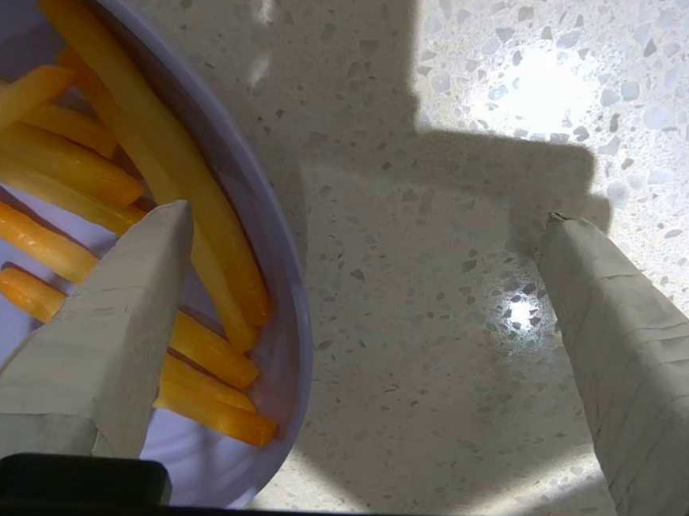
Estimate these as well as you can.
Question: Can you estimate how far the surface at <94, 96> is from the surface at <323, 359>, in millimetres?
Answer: 101

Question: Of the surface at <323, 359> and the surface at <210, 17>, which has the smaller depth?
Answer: surface at <210, 17>

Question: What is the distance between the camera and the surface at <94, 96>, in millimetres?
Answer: 130

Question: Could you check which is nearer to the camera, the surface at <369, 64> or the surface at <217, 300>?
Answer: surface at <369, 64>

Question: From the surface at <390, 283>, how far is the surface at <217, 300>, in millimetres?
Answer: 51

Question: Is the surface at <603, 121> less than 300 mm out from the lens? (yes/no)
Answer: yes

